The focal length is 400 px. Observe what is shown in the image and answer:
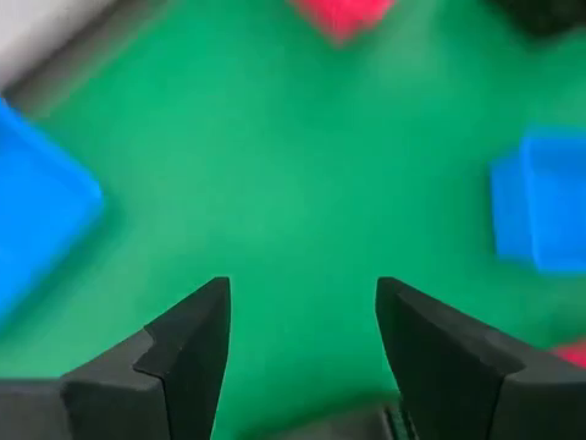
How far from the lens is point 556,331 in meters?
0.39

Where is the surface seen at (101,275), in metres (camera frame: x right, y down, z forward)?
(-0.143, 0.041, 0.285)

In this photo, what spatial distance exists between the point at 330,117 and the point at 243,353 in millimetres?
211

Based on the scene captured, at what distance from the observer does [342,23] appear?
0.35 meters

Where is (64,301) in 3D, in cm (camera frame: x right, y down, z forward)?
(-16.7, 5.9, 27.6)

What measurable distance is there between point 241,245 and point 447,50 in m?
0.27

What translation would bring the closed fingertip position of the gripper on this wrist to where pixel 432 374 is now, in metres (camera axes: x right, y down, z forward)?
(0.023, 0.009, -0.033)

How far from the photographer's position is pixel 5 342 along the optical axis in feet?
0.86

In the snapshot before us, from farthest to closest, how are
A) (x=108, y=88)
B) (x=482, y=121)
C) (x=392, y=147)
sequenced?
(x=482, y=121) > (x=392, y=147) > (x=108, y=88)

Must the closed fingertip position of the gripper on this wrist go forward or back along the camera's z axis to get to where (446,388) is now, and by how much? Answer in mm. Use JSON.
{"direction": "back", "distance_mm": 38}

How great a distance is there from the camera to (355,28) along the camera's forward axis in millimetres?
358

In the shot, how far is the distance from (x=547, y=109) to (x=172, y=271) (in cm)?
39.7

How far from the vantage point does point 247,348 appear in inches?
12.12

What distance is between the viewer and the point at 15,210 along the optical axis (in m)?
0.27

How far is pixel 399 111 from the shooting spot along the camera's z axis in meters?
0.37

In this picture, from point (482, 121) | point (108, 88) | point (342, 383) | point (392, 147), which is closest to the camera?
point (108, 88)

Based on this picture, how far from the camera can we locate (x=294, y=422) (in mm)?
311

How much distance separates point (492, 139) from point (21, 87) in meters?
0.41

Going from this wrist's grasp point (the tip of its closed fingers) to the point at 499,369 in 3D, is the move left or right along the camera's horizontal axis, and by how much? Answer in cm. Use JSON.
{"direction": "right", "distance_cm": 2.7}

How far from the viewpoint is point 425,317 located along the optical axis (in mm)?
78

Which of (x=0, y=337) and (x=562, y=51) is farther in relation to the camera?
(x=562, y=51)

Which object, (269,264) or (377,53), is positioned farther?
(377,53)

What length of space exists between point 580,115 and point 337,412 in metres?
0.38

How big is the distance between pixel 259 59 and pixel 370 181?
14.2 centimetres

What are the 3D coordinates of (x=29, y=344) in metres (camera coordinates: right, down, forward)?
(-0.187, 0.088, 0.266)

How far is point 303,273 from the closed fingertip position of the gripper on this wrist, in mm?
218

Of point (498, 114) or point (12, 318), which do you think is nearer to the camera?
point (12, 318)
